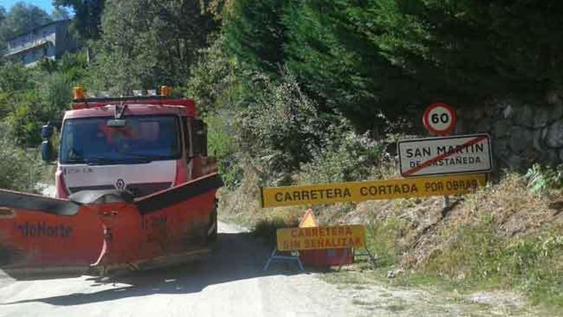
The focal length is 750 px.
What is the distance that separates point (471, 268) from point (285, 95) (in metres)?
10.0

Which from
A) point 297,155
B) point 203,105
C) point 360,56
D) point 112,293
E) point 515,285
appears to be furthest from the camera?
point 203,105

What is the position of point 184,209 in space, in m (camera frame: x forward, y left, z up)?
(10.98, 1.43, -0.75)

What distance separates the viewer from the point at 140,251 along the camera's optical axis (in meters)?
10.6

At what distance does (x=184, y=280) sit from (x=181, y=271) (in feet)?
3.31

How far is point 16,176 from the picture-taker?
81.1 ft

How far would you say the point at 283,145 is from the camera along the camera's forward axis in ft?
64.1

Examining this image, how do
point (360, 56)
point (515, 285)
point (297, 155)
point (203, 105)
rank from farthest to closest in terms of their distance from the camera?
1. point (203, 105)
2. point (297, 155)
3. point (360, 56)
4. point (515, 285)

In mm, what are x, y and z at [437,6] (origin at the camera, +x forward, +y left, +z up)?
(9922, -2081, 2018)

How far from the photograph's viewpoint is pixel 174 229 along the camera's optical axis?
10906mm

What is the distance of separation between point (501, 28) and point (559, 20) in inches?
26.3

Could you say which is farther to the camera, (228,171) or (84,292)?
(228,171)

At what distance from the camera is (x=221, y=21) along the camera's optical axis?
3641 cm

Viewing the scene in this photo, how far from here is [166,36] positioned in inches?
1768

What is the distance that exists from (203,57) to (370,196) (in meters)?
28.9

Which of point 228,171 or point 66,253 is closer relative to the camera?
point 66,253

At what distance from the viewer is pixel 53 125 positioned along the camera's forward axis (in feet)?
44.0

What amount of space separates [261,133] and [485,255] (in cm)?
1131

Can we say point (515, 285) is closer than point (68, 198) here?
Yes

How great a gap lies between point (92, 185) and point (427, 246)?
17.2 ft

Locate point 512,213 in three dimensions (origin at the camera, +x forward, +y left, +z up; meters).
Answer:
(9.72, -3.01, -0.72)

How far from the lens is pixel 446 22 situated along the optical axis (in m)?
10.2

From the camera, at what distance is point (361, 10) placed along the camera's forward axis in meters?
12.3
